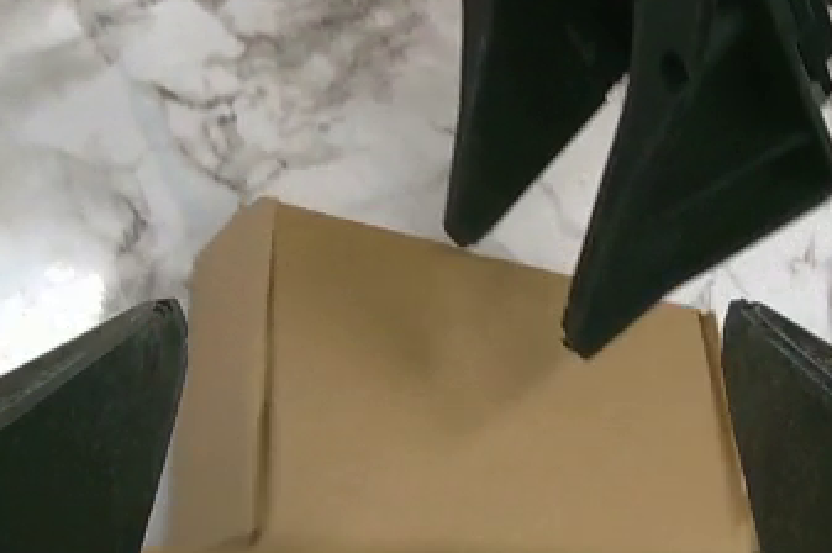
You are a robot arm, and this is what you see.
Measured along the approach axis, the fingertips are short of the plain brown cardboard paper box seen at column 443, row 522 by 16 millimetres.
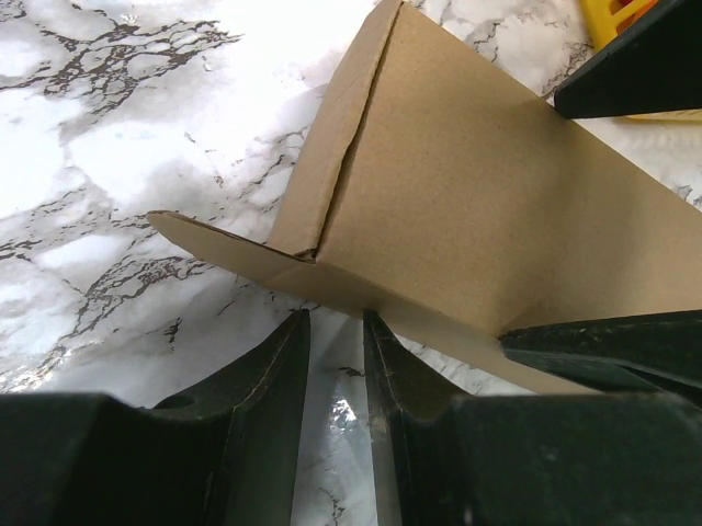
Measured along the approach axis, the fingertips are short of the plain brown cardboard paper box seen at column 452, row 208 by 13 millimetres.
